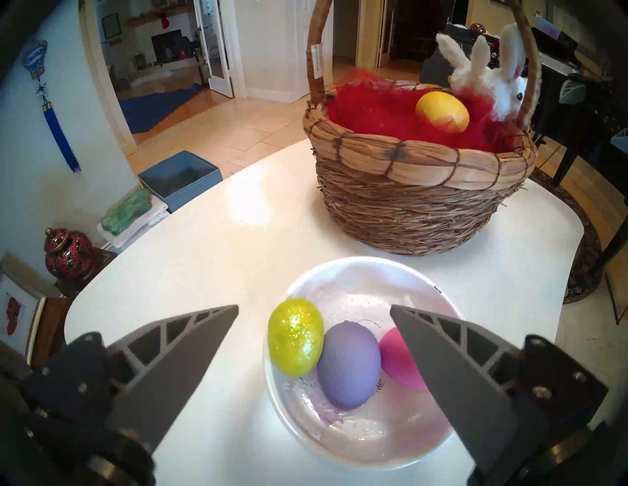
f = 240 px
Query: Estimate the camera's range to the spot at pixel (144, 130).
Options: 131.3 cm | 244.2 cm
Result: 244.2 cm
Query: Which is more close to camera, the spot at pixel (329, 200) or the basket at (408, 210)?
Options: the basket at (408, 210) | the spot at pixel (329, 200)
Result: the basket at (408, 210)
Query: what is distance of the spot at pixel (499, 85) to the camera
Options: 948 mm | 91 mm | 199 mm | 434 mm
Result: 199 mm
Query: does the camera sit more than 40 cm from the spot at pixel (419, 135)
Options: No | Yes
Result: No
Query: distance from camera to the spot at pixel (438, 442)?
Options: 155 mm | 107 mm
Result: 107 mm
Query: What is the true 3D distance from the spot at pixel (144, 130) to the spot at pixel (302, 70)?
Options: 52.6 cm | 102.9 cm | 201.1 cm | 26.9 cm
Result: 201.1 cm
